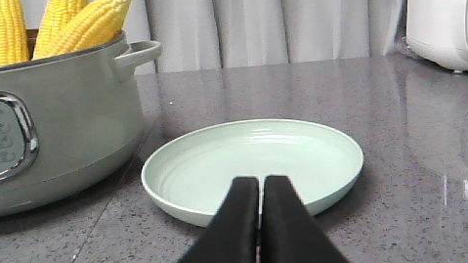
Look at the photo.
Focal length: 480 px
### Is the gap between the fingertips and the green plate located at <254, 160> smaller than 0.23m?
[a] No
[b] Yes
[a] No

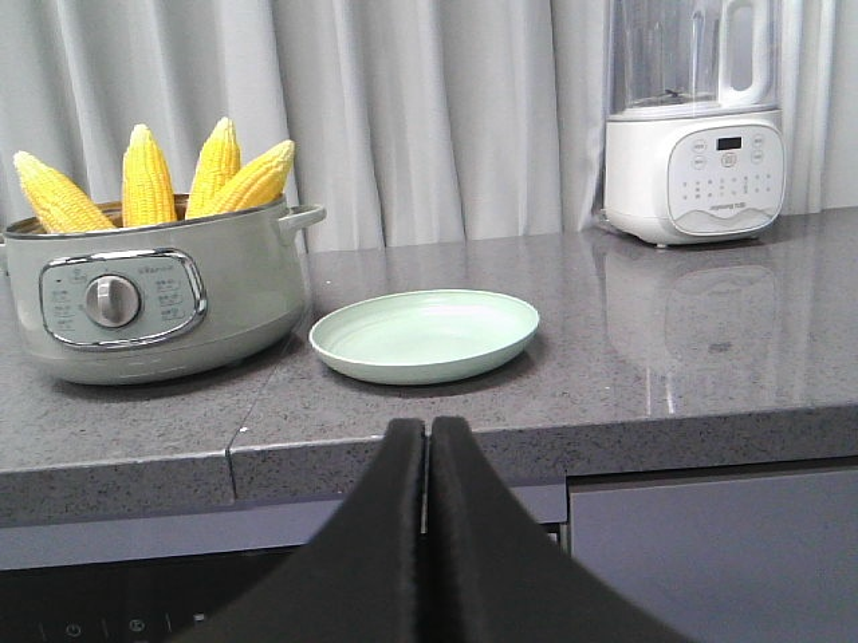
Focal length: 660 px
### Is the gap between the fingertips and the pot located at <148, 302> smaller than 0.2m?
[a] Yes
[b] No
[b] No

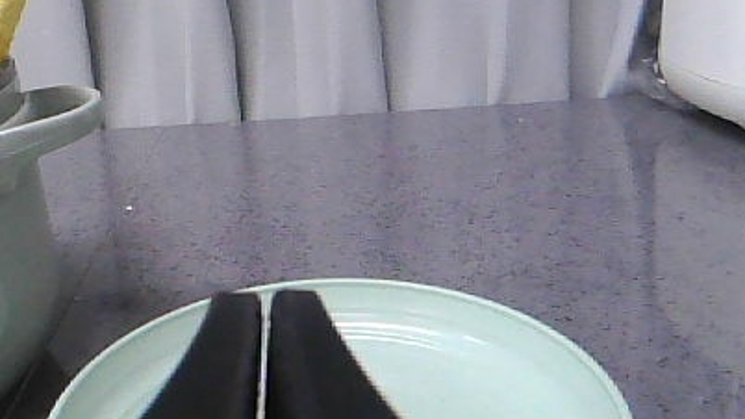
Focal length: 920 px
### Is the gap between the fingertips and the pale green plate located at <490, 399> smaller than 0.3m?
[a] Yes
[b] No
[a] Yes

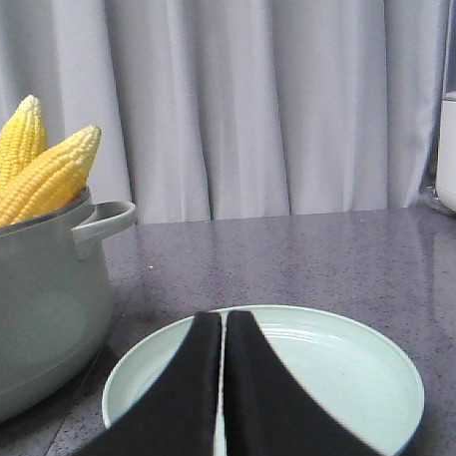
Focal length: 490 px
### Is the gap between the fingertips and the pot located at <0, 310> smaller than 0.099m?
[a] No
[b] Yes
[a] No

